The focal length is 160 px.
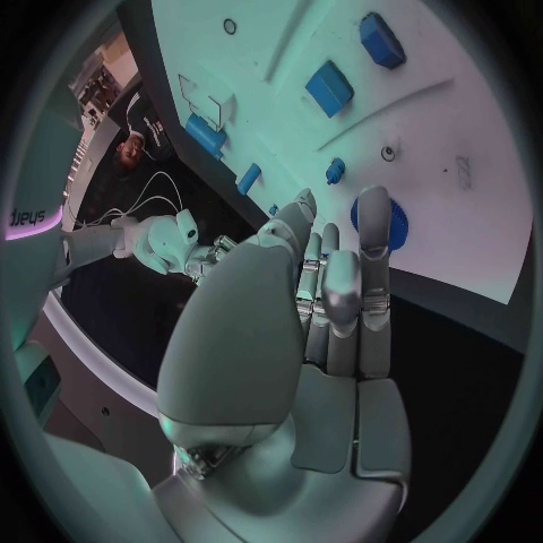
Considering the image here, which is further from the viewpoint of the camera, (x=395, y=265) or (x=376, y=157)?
(x=395, y=265)

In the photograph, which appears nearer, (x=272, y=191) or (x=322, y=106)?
(x=322, y=106)

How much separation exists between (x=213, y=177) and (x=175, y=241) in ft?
0.816

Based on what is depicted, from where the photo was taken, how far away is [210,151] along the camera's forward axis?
203 millimetres

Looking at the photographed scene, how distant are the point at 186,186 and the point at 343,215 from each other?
42.67 inches

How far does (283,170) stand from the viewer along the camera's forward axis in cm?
19.3

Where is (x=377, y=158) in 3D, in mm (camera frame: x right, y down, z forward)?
(85, -75, 97)

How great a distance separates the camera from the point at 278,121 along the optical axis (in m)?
0.127

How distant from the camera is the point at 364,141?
9.3 centimetres

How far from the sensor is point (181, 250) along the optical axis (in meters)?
0.289

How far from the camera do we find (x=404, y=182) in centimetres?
9.2

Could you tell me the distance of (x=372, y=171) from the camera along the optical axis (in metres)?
0.109

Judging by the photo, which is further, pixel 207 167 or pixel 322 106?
pixel 207 167

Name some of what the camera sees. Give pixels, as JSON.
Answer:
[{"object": "disc", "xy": [391, 230]}]

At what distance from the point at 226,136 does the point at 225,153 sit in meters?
0.053

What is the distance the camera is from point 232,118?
159 mm

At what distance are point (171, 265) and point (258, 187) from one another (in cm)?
24.4

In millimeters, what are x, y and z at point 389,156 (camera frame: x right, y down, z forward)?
(90, -73, 86)
